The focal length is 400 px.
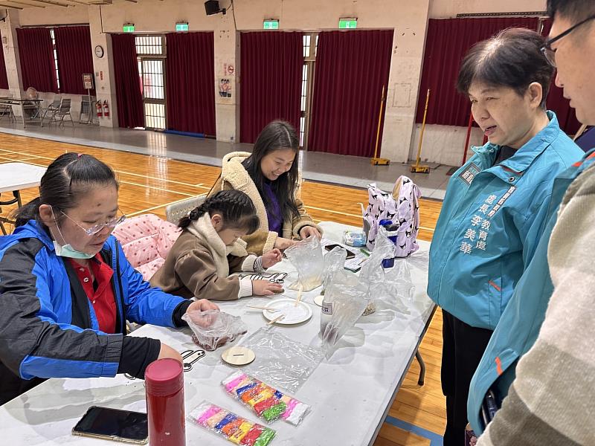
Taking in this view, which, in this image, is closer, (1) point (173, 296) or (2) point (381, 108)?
(1) point (173, 296)

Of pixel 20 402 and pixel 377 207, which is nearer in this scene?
pixel 20 402

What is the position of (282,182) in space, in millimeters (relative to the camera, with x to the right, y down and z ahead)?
(-90, -239, 2361)

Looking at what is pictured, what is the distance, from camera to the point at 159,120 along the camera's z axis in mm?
11469

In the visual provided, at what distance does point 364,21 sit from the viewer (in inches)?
307

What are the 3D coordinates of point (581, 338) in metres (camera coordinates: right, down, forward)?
(0.27, 0.11, 0.39)

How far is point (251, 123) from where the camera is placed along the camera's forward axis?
31.6 ft

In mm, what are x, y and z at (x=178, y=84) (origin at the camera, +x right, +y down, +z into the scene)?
(-3125, -3632, 10477)

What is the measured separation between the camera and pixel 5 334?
95 cm

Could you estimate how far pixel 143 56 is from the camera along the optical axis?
10992 mm

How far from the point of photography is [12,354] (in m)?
0.94

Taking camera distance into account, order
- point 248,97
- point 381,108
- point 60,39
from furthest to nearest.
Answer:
point 60,39 → point 248,97 → point 381,108

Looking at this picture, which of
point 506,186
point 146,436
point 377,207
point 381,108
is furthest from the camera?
point 381,108

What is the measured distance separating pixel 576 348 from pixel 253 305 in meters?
1.21

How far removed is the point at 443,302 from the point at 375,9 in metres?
7.78

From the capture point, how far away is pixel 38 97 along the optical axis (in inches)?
500

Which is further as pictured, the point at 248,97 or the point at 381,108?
the point at 248,97

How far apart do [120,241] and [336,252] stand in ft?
3.94

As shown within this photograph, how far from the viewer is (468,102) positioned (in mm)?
7148

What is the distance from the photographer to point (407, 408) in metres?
1.97

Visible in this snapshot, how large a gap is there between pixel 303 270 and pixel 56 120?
13.2 m

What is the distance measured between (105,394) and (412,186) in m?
1.61

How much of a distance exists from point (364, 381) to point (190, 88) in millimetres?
10438
